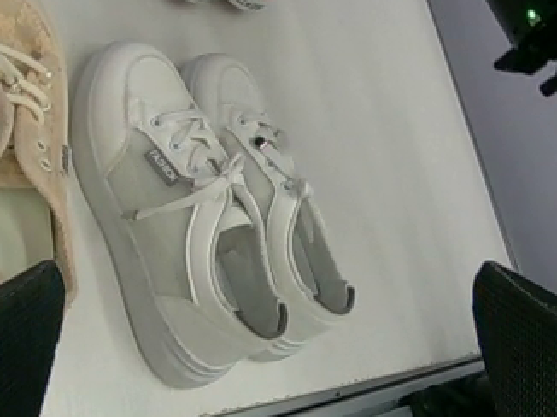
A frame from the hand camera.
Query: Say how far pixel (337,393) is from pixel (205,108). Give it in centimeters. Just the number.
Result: 25.6
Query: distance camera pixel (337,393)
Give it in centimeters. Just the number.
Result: 55.6
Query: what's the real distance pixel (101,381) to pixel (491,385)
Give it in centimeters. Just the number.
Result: 31.8
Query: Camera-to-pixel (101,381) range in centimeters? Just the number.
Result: 41.0
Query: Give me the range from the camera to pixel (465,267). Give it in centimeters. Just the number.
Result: 77.9
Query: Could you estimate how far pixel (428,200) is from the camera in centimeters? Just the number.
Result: 77.0
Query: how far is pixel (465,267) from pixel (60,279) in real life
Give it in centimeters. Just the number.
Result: 68.6
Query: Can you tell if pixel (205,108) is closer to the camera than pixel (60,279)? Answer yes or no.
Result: No
